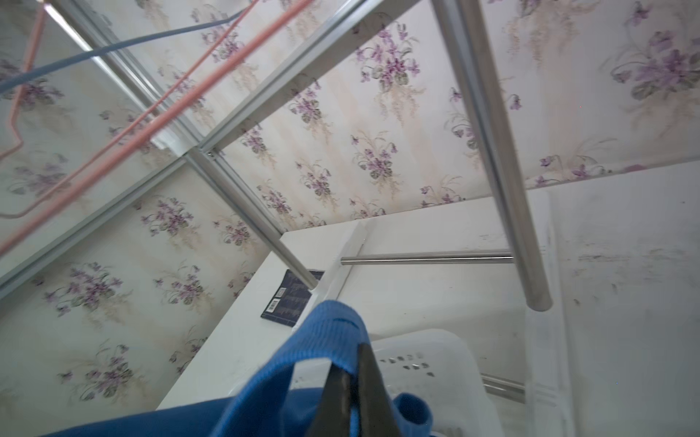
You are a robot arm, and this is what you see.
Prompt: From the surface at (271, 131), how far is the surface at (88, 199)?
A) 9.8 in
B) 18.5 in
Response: B

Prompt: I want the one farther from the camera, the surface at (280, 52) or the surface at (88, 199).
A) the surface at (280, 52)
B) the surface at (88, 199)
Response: B

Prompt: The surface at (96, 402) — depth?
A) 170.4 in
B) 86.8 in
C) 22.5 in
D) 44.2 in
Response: C

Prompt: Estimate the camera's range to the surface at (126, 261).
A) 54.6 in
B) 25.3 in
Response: B

